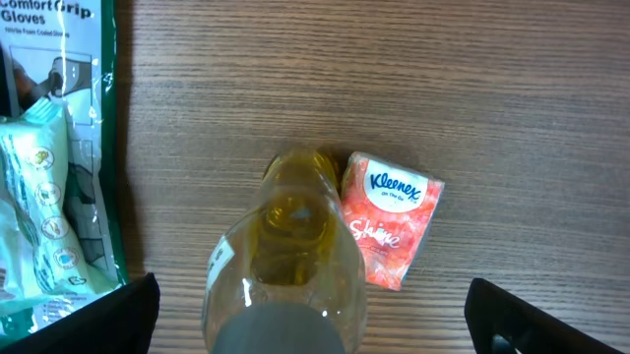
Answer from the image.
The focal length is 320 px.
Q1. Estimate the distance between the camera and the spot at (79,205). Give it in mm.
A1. 191 mm

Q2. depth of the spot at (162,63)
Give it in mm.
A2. 190 mm

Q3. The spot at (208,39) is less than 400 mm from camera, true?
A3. yes

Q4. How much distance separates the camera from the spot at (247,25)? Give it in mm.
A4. 185 mm

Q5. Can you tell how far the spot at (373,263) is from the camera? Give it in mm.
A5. 191 mm

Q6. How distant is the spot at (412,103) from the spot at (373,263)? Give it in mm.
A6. 100 mm

